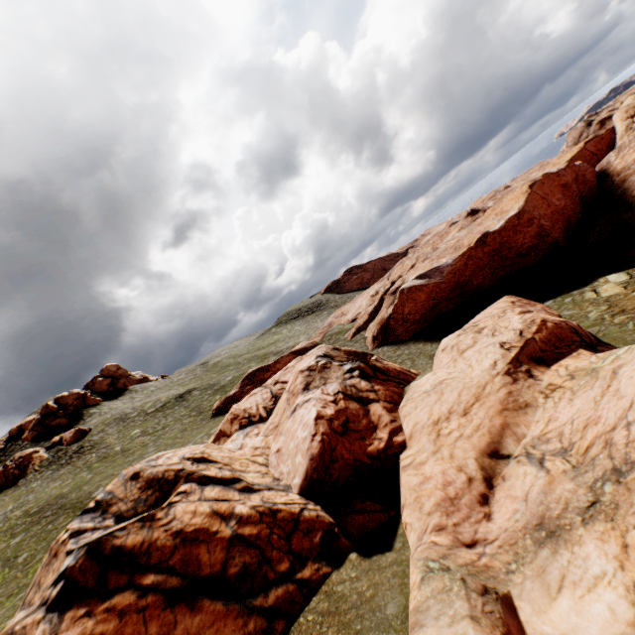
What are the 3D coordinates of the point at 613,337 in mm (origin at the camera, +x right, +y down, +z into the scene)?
(18467, 1268, 19797)

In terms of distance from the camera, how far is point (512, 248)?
3659 centimetres

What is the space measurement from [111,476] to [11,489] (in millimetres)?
22432

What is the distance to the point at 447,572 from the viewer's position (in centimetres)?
1005

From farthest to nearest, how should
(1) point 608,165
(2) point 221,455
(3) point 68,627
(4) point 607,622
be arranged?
1. (1) point 608,165
2. (2) point 221,455
3. (3) point 68,627
4. (4) point 607,622

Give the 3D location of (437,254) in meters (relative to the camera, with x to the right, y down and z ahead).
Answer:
(16.98, -8.95, 45.09)

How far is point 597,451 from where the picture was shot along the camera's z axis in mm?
10641

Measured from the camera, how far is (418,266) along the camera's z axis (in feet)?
133

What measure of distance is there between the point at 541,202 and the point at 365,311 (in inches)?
987

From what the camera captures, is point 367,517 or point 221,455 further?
point 221,455

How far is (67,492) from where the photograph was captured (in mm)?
33875

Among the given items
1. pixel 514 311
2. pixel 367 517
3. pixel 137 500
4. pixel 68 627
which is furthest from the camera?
pixel 514 311

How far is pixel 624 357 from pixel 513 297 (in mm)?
18259

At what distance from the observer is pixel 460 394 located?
1805cm

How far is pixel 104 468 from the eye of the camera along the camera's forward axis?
36406mm

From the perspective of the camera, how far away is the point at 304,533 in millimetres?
14633

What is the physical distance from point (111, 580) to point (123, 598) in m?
0.97

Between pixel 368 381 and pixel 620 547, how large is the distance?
14.9 m

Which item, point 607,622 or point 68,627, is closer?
point 607,622

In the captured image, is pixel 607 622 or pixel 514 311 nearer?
pixel 607 622

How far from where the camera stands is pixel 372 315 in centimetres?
4594

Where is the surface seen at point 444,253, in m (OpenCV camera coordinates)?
(17.57, -8.89, 44.09)

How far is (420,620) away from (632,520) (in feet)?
21.5
